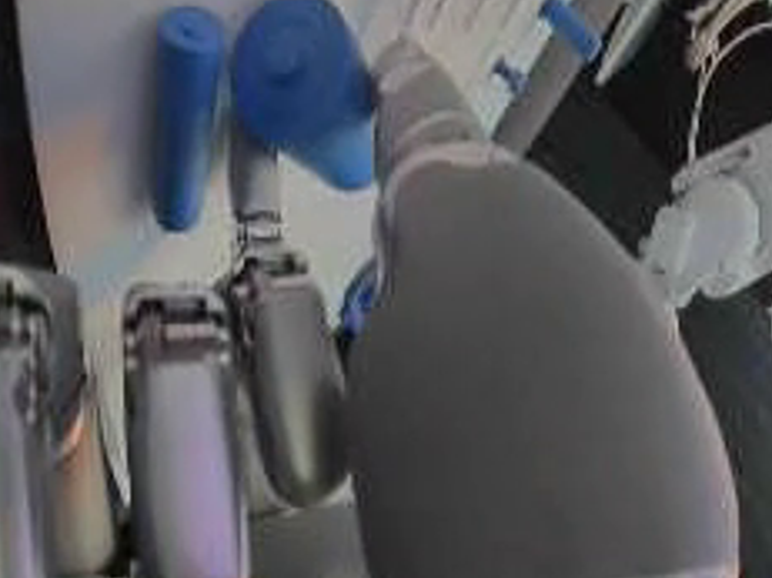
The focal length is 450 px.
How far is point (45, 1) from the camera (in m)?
0.066
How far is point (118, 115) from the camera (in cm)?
9.6
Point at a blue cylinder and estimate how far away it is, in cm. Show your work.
Location: (185, 108)
Edge pixels: (187, 8), (187, 228)
Size in pixels = 228 - 8 = 220 px
Physical size ≈ 4.7 cm
Depth = focal length × physical size / size in pixels = 450 × 4.7 / 220 = 9.6 cm
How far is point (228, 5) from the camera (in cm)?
10.1
